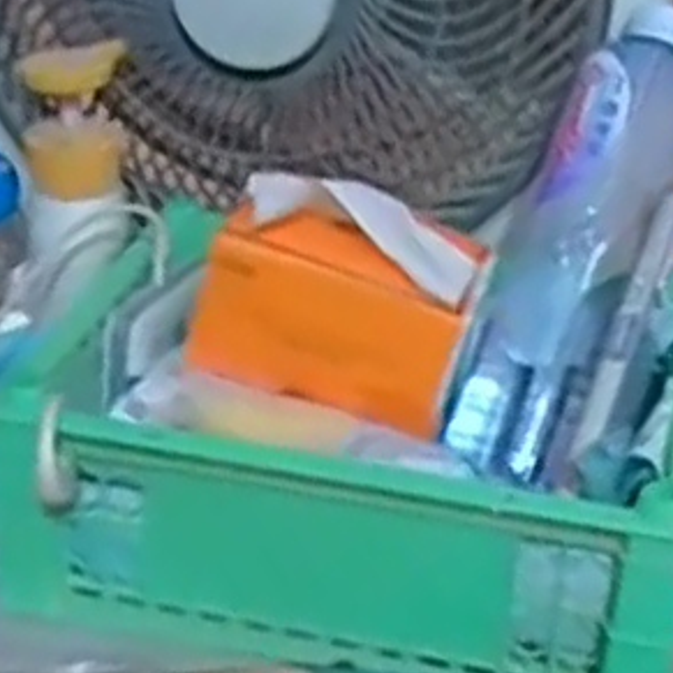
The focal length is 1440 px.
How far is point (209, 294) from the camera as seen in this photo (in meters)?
0.636

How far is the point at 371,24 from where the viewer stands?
2.335ft

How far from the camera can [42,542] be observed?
61.1 cm

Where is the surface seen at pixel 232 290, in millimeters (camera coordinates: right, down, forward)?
(-46, -20, 629)

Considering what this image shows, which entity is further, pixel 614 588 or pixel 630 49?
pixel 630 49

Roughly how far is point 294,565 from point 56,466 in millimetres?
109

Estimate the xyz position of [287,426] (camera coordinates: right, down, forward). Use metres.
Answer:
(-0.020, 0.037, 0.596)

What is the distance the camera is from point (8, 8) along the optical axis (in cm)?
74.4

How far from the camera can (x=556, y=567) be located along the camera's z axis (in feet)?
1.802

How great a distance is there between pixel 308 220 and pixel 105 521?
0.157m

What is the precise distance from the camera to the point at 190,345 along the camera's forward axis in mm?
655

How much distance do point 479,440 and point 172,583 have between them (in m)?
0.161

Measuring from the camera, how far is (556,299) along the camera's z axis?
0.643 meters

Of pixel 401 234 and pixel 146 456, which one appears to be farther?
pixel 401 234

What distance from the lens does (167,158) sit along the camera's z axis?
81.0cm

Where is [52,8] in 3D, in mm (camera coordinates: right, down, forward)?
(-151, -174, 757)

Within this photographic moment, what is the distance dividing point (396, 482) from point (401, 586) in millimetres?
66

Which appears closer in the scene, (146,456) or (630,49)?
(146,456)

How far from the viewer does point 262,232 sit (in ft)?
2.066

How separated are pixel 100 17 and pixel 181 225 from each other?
0.386 feet

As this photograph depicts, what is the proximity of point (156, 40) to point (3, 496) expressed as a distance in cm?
26.8
